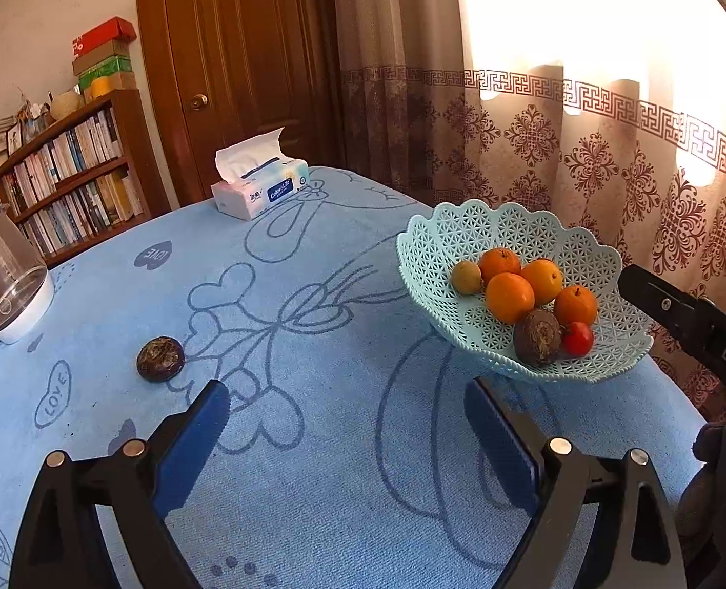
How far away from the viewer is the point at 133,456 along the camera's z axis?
2.24 inches

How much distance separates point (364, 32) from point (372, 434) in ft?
3.461

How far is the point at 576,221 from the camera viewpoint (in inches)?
18.59

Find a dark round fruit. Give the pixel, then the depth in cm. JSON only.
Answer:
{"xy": [537, 338], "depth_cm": 19.0}

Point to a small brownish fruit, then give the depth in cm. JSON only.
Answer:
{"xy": [466, 277], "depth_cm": 25.3}

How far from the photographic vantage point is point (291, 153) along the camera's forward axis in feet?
4.105

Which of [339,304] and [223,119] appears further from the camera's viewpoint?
[223,119]

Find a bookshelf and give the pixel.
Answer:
(68, 187)

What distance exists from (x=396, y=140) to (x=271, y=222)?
69.1 cm

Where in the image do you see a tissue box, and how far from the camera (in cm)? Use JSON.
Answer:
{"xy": [263, 192], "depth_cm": 40.9}

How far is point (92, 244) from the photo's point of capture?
0.951 metres

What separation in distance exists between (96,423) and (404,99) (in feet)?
3.353

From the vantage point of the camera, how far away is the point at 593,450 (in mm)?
139

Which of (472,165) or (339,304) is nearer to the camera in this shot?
(339,304)

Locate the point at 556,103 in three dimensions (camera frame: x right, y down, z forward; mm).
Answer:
(426, -412, 495)

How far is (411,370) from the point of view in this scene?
212 mm

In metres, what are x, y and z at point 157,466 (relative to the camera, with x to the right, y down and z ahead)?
(-0.051, 0.043, 0.058)

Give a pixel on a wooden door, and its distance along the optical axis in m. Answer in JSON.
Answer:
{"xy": [247, 59], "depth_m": 0.954}

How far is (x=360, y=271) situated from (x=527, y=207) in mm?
598

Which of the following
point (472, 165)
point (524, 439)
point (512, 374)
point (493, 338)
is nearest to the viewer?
point (524, 439)

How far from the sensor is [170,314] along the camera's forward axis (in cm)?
26.8

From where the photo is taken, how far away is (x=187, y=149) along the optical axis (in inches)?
42.96

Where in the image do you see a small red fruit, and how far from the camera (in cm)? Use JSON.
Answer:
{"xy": [577, 339], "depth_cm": 19.0}
